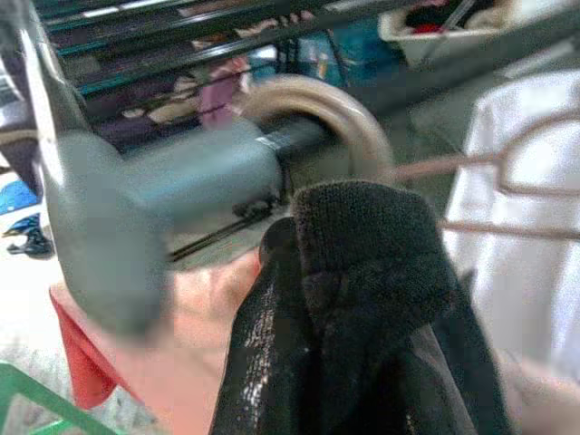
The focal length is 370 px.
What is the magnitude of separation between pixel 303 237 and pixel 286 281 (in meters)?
0.010

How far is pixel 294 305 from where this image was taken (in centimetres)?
6.3

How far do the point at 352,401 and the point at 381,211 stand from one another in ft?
0.101

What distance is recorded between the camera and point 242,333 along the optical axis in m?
0.063

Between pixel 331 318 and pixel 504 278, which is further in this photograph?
pixel 504 278

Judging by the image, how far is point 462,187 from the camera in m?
0.469

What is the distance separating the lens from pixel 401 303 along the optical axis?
58 mm

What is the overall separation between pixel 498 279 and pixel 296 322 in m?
0.461

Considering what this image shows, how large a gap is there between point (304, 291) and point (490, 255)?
460 millimetres

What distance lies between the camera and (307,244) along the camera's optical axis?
0.197 feet

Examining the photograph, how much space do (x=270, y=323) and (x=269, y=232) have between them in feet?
0.091

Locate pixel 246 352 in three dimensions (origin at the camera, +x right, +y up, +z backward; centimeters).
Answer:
(-0.8, -2.2, -6.0)

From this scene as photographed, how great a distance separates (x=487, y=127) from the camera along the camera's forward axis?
1.378 ft

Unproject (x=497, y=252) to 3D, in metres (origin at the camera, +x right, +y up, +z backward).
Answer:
(0.248, -0.042, -0.439)

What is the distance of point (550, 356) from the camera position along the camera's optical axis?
38.2 centimetres

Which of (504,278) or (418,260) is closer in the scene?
(418,260)

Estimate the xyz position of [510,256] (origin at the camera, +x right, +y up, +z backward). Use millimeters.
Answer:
(253, -46, -422)

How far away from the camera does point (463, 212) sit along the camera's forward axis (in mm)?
478

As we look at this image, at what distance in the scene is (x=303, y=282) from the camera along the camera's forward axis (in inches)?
2.44
